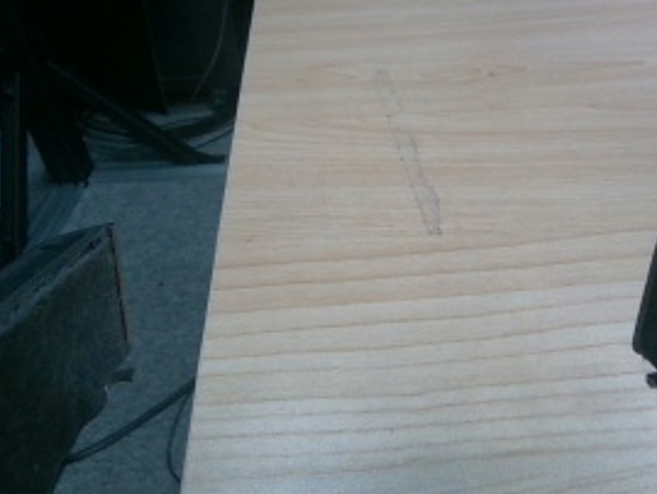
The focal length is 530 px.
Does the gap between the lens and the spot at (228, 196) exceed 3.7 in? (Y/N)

Y

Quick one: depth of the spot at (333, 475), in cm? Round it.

Maybe 14 cm.

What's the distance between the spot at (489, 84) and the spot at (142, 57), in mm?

roughly 1039 mm

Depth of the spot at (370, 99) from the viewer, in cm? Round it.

The depth is 28 cm.

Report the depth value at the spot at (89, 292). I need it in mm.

It's about 79 mm away.

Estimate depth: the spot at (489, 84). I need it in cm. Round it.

I'd estimate 29 cm.

